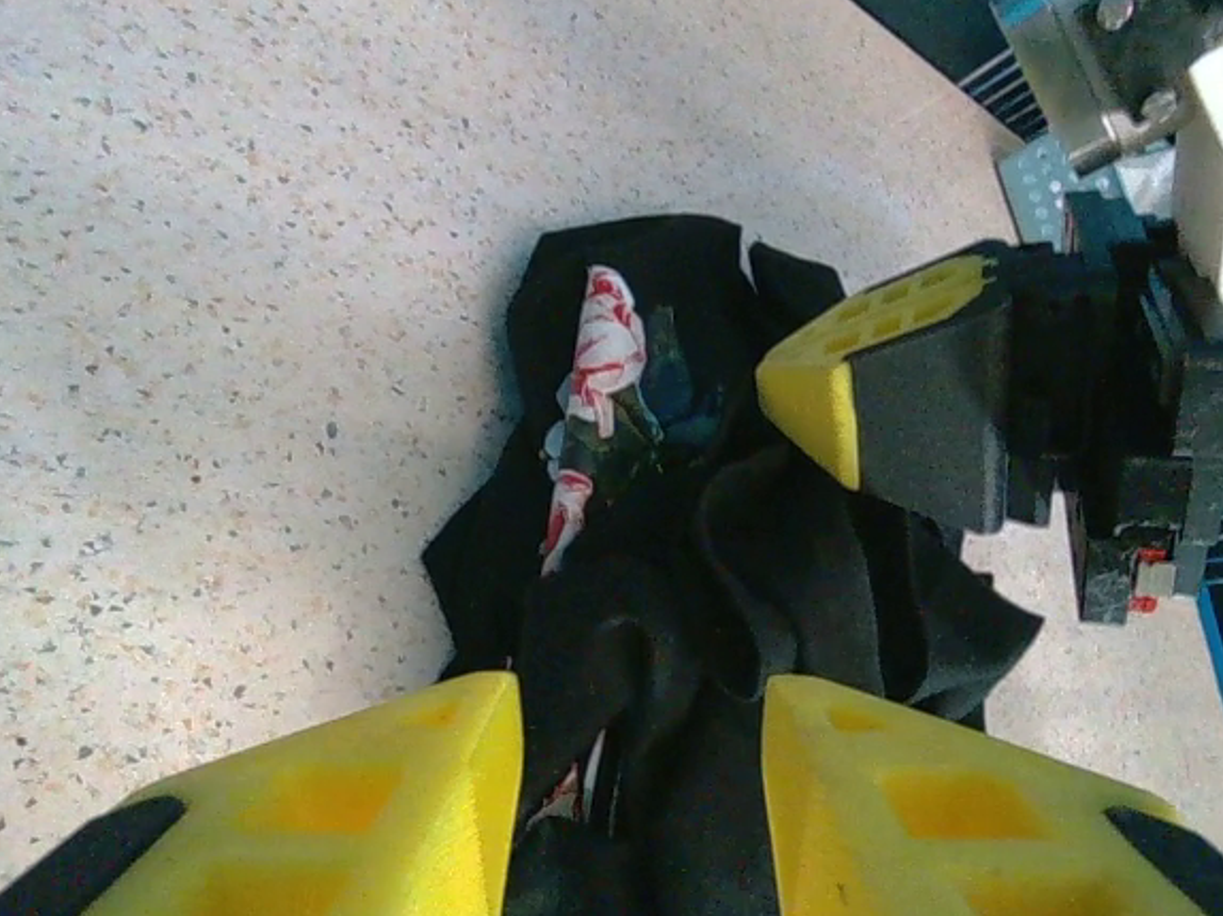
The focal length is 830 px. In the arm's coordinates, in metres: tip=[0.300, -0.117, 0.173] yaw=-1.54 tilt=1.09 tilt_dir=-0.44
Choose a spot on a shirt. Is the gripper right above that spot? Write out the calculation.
Shirt: pixel (802, 606)
Where the gripper would land: (221, 758)
Offset right in the image ≈ 0.088 m
Offset up in the image ≈ 0.032 m
Image right, in the arm's axes = (cos(yaw), sin(yaw)) = (cos(-1.54), sin(-1.54)) = (0.031, -1.000)
Image up, in the arm's axes = (-sin(yaw), cos(yaw)) = (1.000, 0.031)
Move = offset right * image right + offset up * image up = 0.088 * (0.031, -1.000) + 0.032 * (1.000, 0.031) = (0.035, -0.087) m
New position = tip + move = (0.300, -0.117) + (0.035, -0.087) = (0.335, -0.204) m
Distance to move = sqrt(0.035^2 + (-0.087)^2) = 0.094 m
Lined up (within 0.02 m)? 0.094 >= 0.02, so no
